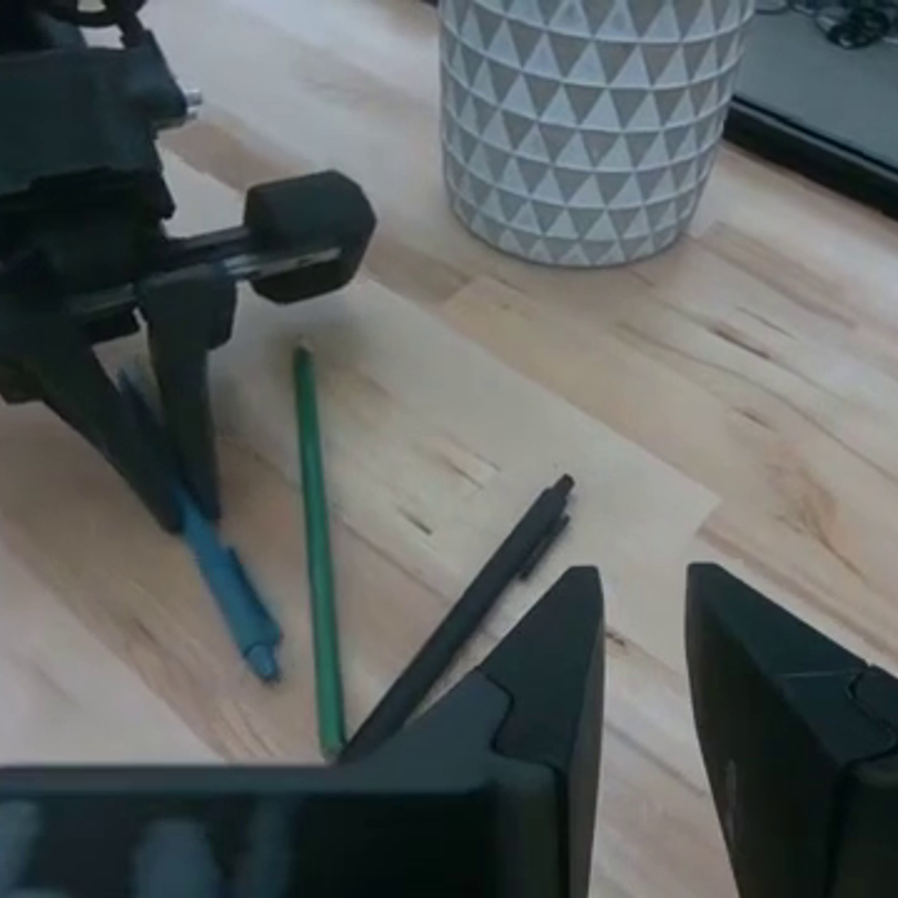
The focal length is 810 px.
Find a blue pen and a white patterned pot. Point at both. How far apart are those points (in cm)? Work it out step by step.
Blue pen: pixel (255, 632), depth ≈ 24.8 cm
White patterned pot: pixel (589, 83), depth ≈ 31.0 cm
Gap across the image ≈ 22.2 cm
Depth gap = 31.0 − 24.8 = 6.2 cm
Total distance = √(gap across the image² + depth gap²) = √(22.2² + 6.2²) = 23.0 cm
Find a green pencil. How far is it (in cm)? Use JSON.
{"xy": [310, 465], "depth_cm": 29.1}
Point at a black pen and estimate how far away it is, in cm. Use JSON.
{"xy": [545, 522], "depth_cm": 28.2}
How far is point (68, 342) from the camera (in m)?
0.245
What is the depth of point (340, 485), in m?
0.292
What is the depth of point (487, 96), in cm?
32.8
